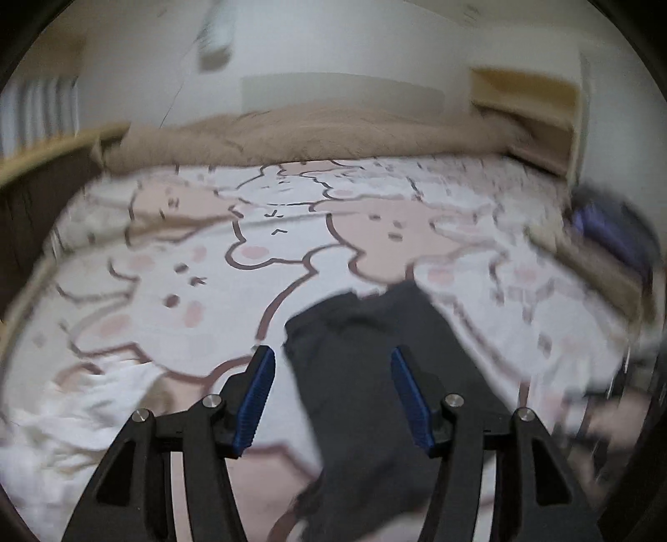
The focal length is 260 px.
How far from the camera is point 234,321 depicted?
0.913 feet

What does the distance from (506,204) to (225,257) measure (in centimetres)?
73.8

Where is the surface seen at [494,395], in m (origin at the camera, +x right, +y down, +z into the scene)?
(0.151, 0.102, 0.184)

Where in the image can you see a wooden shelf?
(529,104)

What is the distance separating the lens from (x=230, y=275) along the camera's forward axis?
1.148 ft

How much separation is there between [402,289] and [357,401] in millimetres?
158

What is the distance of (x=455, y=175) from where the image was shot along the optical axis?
2.573 ft

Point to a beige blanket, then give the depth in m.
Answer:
[317, 134], 0.831 m

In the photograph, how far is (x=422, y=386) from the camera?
0.266 ft

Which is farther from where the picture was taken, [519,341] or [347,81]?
[347,81]

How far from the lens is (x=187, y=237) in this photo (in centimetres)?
43.4

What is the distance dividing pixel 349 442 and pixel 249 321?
0.573 feet

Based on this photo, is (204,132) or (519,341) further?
(204,132)

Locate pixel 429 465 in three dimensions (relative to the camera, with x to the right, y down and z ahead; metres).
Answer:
(0.071, 0.130, 0.140)

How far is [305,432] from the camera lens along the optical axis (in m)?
0.176

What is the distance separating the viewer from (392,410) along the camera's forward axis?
179 mm

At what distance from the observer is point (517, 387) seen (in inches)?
7.42

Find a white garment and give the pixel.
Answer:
(63, 417)

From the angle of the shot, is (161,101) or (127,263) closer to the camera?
(127,263)

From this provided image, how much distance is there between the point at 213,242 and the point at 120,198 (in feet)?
1.022

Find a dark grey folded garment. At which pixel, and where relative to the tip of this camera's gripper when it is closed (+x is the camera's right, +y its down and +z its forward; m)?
(366, 375), offset (0.031, 0.043, 0.078)
